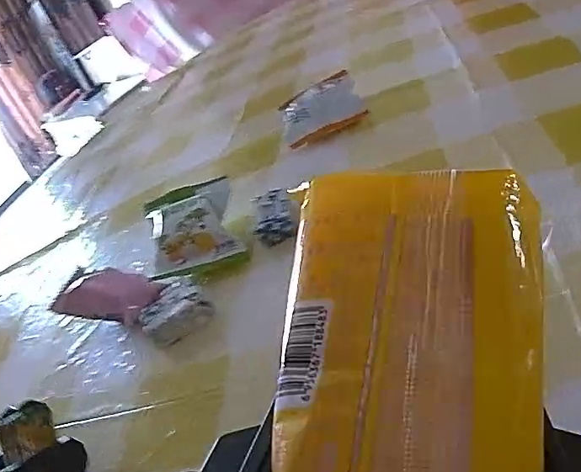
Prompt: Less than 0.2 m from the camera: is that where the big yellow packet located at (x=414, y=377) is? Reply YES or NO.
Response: YES

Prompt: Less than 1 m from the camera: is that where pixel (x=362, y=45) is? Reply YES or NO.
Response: YES

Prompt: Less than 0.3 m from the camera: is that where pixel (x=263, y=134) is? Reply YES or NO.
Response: NO

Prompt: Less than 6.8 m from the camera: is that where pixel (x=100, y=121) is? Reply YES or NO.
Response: YES

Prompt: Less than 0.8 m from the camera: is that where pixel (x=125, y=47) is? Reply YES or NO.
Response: NO

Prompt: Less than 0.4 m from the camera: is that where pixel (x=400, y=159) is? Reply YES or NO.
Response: YES

